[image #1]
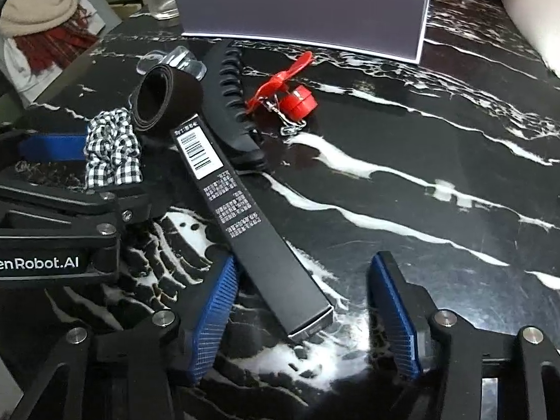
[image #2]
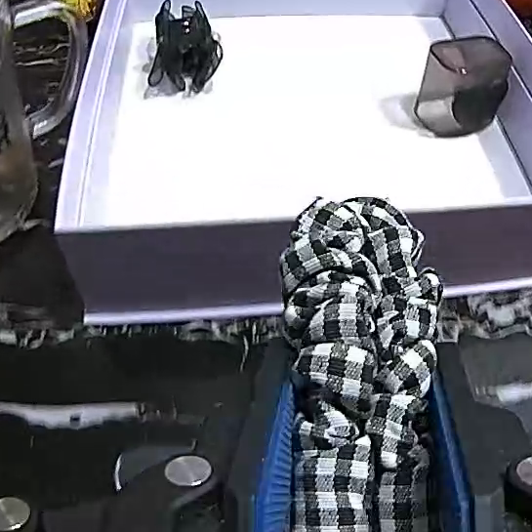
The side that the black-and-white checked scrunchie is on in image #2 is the right.
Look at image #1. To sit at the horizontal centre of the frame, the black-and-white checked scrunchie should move right.
